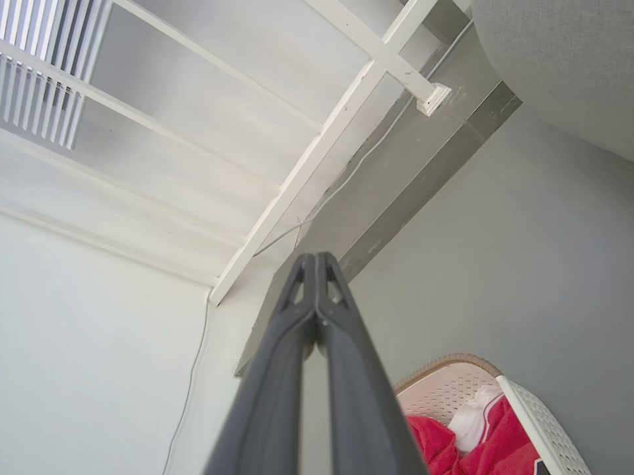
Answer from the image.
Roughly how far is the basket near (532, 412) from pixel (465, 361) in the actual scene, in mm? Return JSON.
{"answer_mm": 79}
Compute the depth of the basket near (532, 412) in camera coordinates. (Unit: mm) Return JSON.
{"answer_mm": 317}
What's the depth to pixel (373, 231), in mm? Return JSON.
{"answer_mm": 776}
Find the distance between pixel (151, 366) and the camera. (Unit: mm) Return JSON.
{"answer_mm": 941}
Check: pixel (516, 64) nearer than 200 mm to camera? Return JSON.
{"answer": false}
